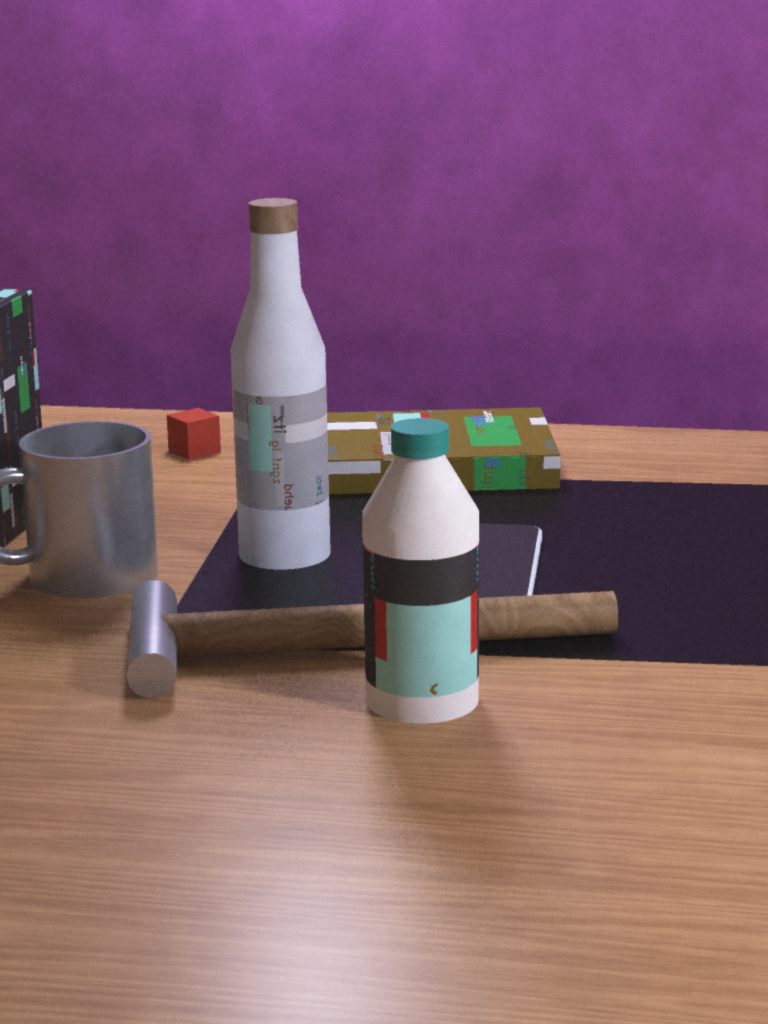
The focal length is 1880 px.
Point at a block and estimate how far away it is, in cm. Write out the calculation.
Pixel: (193, 433)
Edges: (168, 435), (219, 432)
Size in the image = √((219 - 168)² + (435 - 432)²) = 51 px
True size ≈ 3.9 cm
Depth = focal length · true size / size in the image = 1880 · 3.9 / 51 = 143.8 cm
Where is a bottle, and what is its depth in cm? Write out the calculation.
Pixel: (279, 404)
Edges: (271, 198), (286, 568)
Size in the image = √((286 - 271)² + (568 - 198)²) = 370 px
True size ≈ 23.4 cm
Depth = focal length · true size / size in the image = 1880 · 23.4 / 370 = 118.9 cm
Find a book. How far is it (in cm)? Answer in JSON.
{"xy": [473, 454], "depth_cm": 135.0}
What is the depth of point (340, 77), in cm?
163.3
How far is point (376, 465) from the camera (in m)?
1.344
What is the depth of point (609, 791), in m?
0.914
